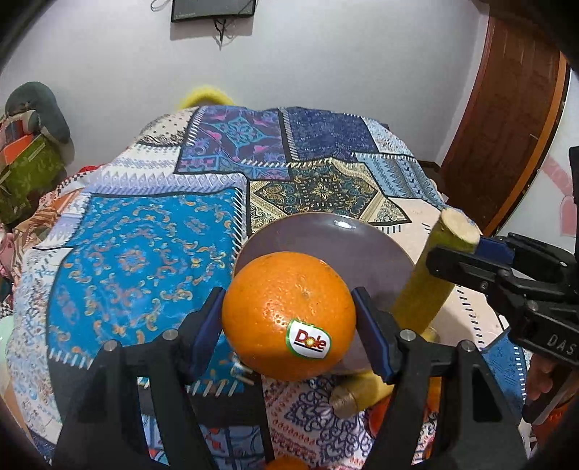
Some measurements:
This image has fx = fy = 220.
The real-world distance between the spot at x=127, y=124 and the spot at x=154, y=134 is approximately 0.94 m.
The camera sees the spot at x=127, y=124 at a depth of 0.87 m.
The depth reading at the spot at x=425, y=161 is 1.82 m.
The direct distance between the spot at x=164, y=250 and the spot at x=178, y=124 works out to 0.28 m.
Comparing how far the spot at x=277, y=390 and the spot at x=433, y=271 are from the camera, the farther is the spot at x=277, y=390.
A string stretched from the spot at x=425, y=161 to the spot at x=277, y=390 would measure 2.30 m.
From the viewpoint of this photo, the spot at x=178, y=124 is 0.36 m away.
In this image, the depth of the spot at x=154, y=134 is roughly 0.33 m.
